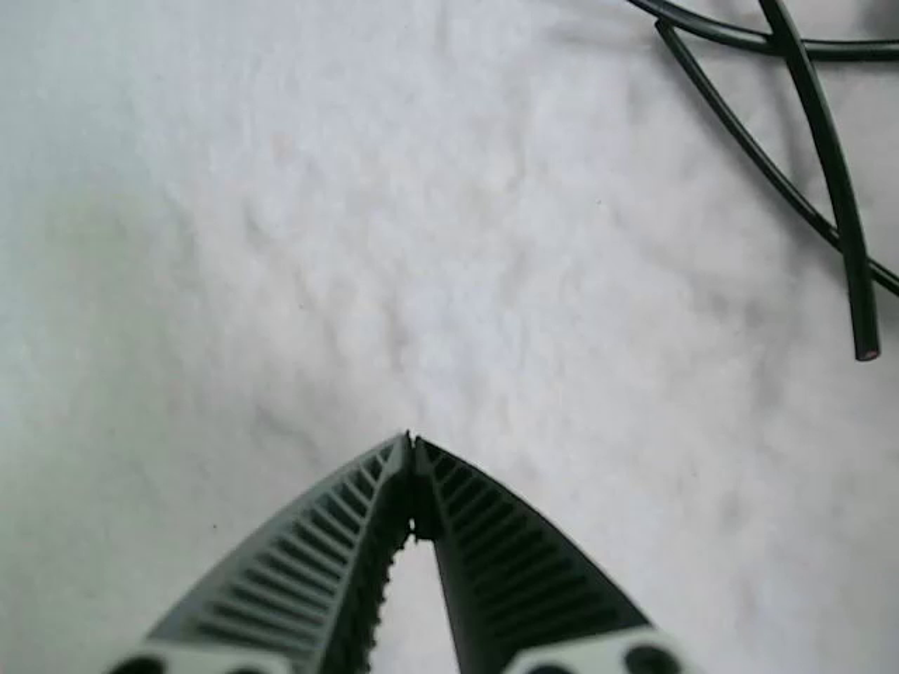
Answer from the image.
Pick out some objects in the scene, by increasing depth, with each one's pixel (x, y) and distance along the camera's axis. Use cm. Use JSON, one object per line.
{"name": "black cable", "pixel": [861, 296], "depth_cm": 14.3}
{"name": "black cable", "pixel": [688, 21], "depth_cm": 16.7}

